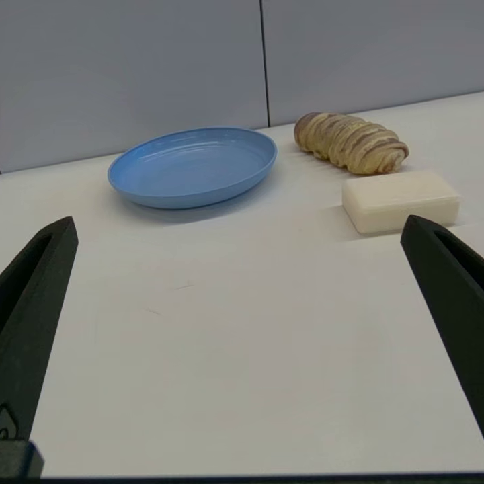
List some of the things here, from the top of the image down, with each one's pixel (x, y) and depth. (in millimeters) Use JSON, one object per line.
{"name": "brown croissant pastry", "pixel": [354, 144], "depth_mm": 463}
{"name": "blue plate", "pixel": [197, 167], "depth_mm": 547}
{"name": "white rectangular block", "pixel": [379, 203], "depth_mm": 368}

